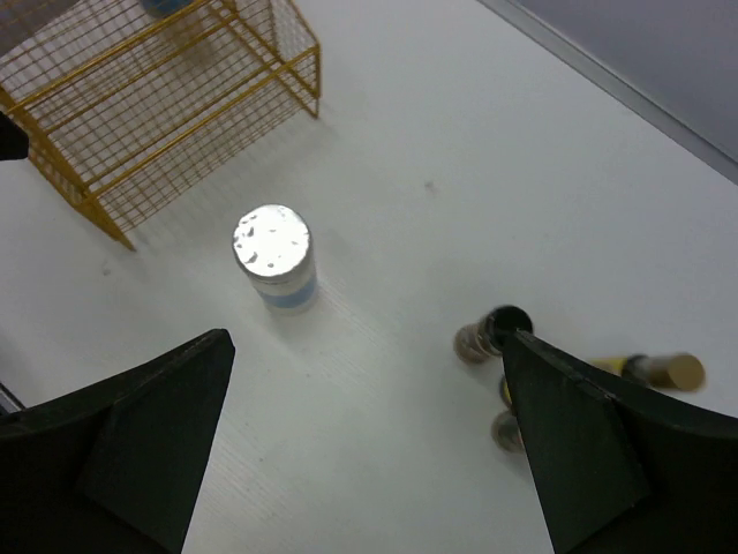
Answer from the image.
The surface at (450,122) and the surface at (535,332): distance in inches? A rough figure will do. Tell me briefly.
Approximately 10 in.

Need depth of the surface at (532,134) from the camera. In inches, please. A rough figure will do. Tell me briefly.
Somewhere near 22 in.

Would the surface at (474,339) be farther from the viewpoint than the surface at (255,67)? Write 1 for yes and 0 for no.
0

What's the 3D distance the surface at (532,134) to the surface at (400,77) in inches? A rough figure will do. Tell me briefly.
Best guess: 7 in.

How far does the surface at (535,332) lie from the point of view of this shot in inches? A rough figure will do. Tell me briefly.
19 in or so.

what is distance of the surface at (450,122) to the camera
In inches, please. A rough figure will do. Tell me briefly.
The camera is 21 in from the surface at (450,122).

Estimate how far from the lens the surface at (400,77) is. In inches, please. A rough figure will do. Tell me briefly.
22 in or so.

Does the surface at (389,166) sit beyond the 50 in mark from the camera? Write 1 for yes and 0 for no.
0

